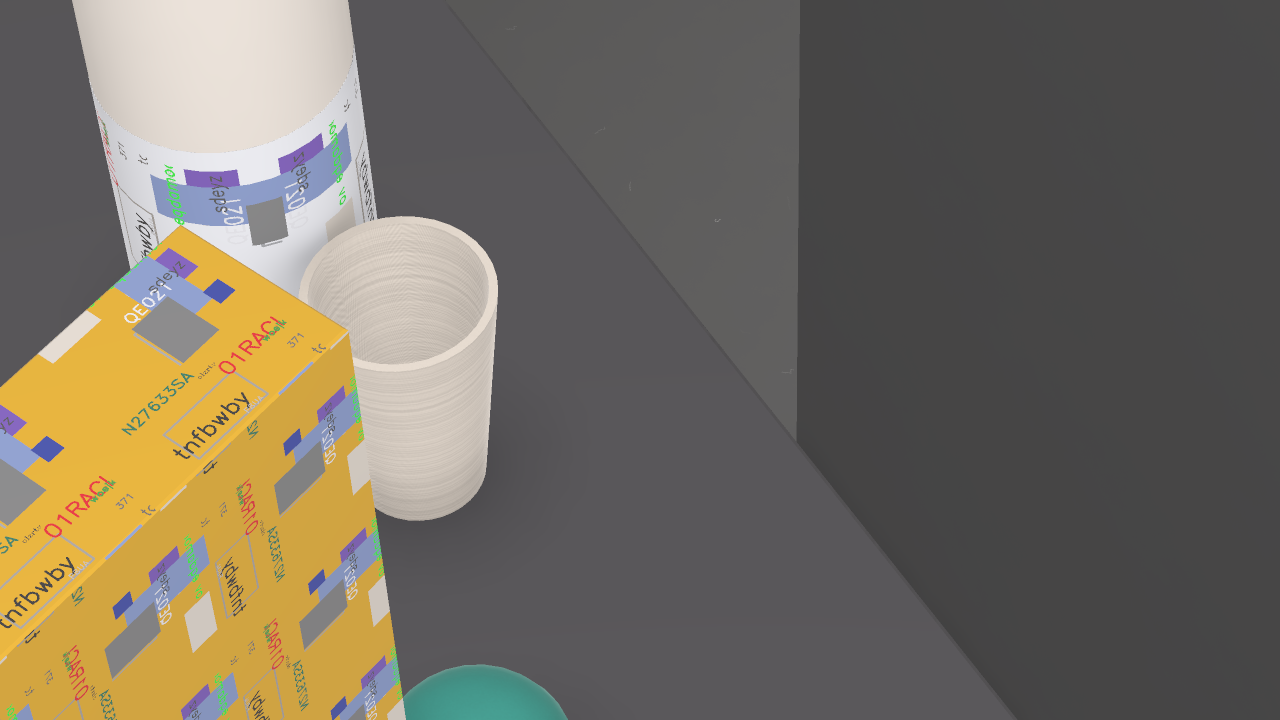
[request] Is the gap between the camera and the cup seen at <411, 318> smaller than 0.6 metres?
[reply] no
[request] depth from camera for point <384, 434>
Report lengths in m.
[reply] 1.24 metres
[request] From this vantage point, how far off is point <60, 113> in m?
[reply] 1.41 metres
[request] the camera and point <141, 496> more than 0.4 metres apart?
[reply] yes
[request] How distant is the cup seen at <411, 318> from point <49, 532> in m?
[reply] 0.37 metres
